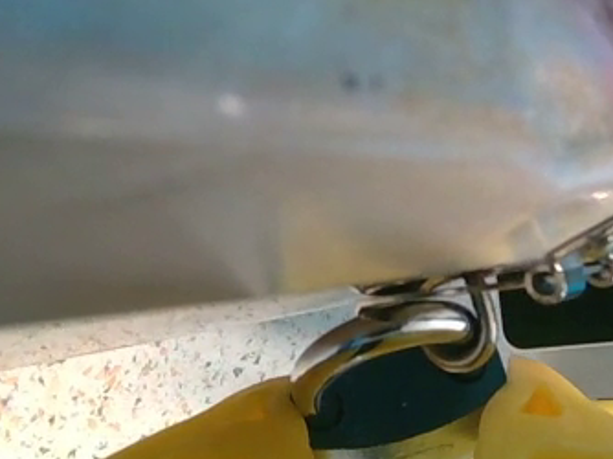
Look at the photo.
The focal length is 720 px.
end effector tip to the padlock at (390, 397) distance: 1.0cm
